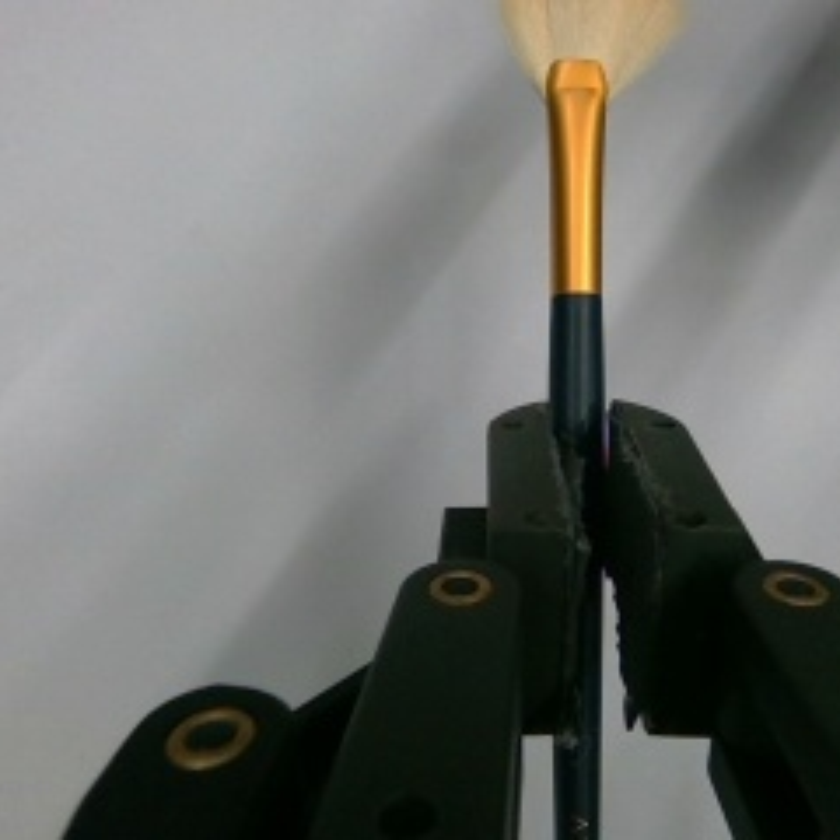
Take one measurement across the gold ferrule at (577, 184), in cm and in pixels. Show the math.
Physical size: about 2.9 cm
Opposite edges: (577, 61), (577, 292)
Apparent size = 292 - 61 = 231 px
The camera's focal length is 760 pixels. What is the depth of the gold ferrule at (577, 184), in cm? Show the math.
Distance from the camera = focal length * physical size / apparent size = 760 * 2.9 / 231 = 9.5 cm
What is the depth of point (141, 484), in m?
0.165
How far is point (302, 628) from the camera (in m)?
0.158
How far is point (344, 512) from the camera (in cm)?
16.6
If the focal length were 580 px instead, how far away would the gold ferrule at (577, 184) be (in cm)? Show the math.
Distance from the camera = focal length * physical size / apparent size = 580 * 2.9 / 231 = 7.3 cm
